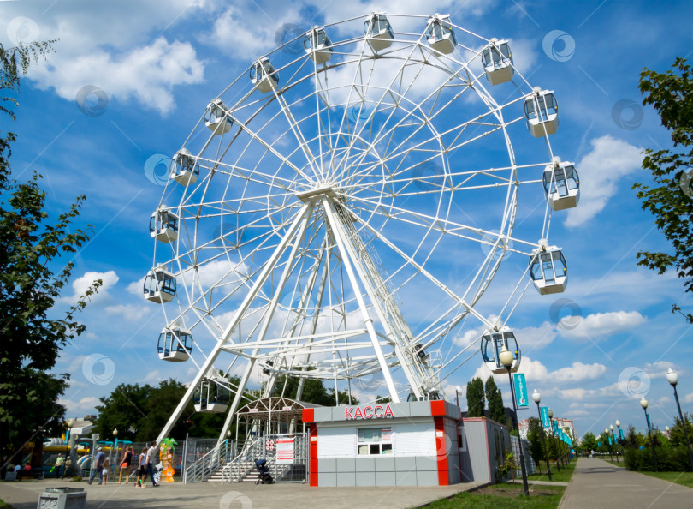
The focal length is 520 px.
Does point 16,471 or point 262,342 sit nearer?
point 262,342

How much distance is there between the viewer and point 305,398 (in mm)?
66438

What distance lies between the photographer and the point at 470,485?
59.6 feet

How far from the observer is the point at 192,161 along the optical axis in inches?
1118

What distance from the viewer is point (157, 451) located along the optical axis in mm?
24312

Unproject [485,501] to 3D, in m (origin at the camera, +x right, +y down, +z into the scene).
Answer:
(3.52, 6.25, 13.06)

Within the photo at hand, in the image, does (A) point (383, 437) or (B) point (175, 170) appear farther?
(B) point (175, 170)

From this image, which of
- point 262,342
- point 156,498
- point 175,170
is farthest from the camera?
point 175,170

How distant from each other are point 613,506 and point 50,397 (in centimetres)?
1356

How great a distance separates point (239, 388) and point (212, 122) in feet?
47.0

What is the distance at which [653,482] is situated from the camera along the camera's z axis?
2133 cm

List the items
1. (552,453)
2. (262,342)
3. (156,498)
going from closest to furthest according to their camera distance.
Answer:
(156,498)
(262,342)
(552,453)

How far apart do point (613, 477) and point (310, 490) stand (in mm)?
17294

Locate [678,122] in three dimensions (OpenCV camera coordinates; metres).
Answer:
(6.59, -2.60, 10.23)

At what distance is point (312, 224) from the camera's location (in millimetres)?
27359

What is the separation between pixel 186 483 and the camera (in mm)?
22953

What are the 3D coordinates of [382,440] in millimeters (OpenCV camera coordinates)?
(1345, 6852, 19094)

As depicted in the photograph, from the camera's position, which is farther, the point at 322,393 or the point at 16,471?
the point at 322,393

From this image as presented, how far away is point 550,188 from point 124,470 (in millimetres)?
25890

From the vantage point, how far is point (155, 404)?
199ft

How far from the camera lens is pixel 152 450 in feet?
70.7

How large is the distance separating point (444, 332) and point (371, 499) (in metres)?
9.64

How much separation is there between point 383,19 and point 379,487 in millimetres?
20877
